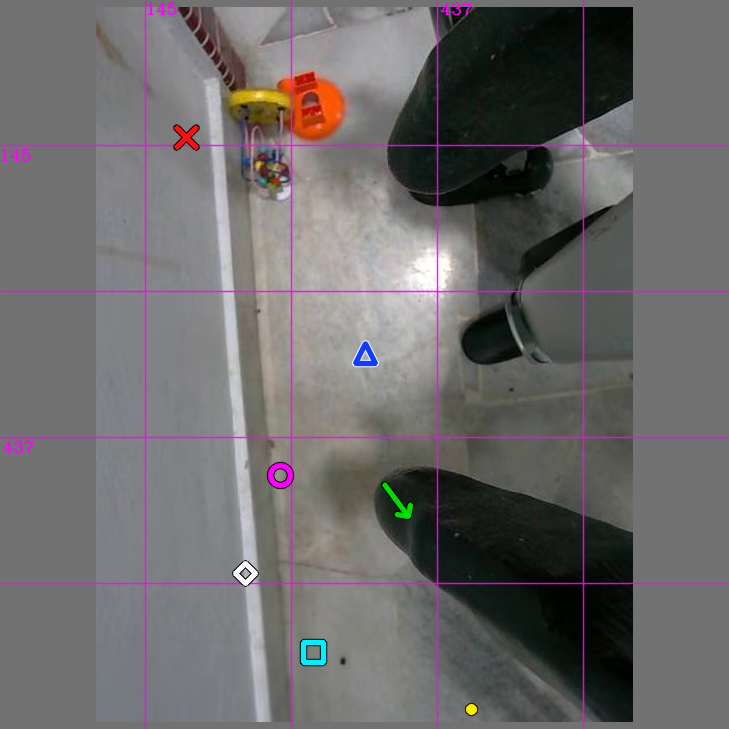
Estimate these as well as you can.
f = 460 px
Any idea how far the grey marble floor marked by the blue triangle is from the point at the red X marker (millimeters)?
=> Approx. 353 millimetres
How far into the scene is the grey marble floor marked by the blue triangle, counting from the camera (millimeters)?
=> Approx. 667 millimetres
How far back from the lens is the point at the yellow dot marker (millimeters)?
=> Approx. 665 millimetres
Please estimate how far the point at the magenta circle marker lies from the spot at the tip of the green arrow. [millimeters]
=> Approx. 629 millimetres
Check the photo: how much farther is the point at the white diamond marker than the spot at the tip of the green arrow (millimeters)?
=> Approx. 502 millimetres
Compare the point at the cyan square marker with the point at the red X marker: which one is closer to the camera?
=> The point at the red X marker
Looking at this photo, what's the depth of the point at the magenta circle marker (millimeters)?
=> Approx. 679 millimetres
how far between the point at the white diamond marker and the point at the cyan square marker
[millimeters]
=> Approx. 207 millimetres
